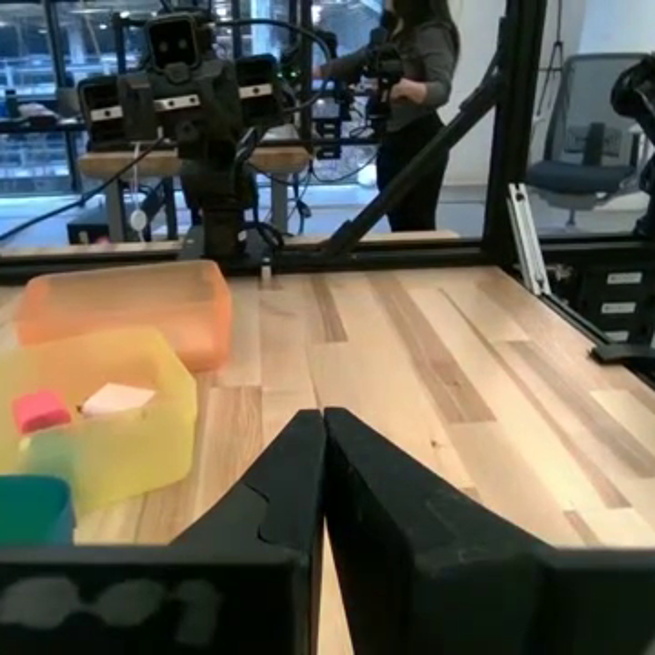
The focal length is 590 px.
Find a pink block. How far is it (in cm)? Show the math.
Pixel: (40, 410)
Endpoints: (14, 417), (62, 405)
Apparent size = √((62 − 14)² + (417 − 405)²) = 49 px
True size ≈ 3.3 cm
Distance = focal length × true size / apparent size = 590 × 3.3 / 49 = 39.7 cm
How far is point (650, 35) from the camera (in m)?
3.698
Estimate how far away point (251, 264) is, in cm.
78.8
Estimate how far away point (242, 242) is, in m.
0.790
